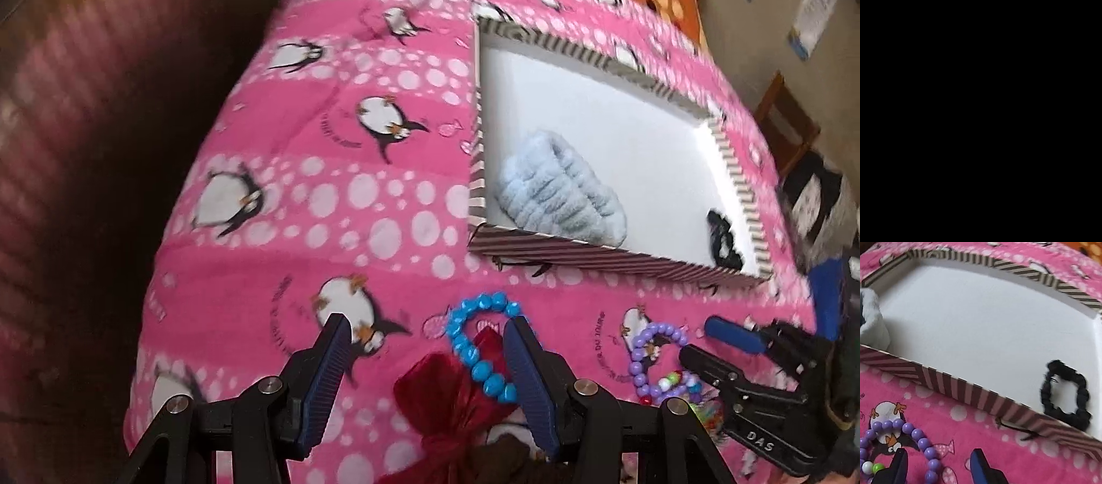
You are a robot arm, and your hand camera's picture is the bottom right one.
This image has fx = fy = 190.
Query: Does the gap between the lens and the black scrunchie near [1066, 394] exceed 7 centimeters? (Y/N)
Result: Y
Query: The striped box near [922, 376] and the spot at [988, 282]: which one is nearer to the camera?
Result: the striped box near [922, 376]
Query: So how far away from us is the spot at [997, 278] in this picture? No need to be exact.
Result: 28 centimeters
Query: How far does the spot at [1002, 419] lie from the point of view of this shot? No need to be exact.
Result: 15 centimeters
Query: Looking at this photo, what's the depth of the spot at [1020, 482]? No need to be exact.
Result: 12 centimeters
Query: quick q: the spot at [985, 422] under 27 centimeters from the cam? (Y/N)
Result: Y
